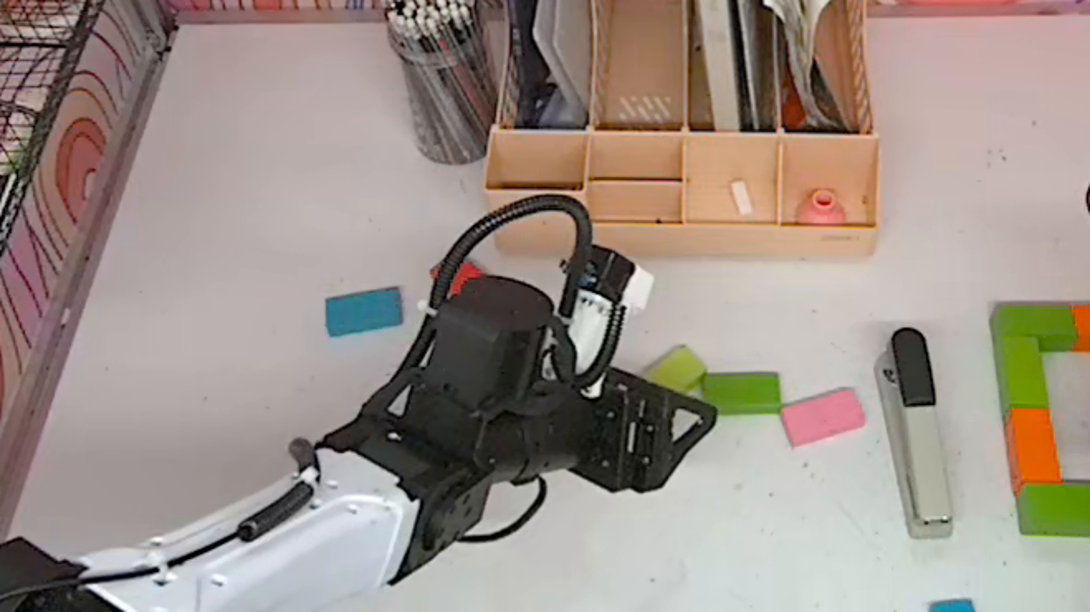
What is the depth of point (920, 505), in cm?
87.9
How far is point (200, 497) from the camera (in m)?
0.565
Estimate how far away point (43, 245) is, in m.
1.069
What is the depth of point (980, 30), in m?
1.187
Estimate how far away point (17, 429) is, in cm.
100.0
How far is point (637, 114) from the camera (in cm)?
115.7
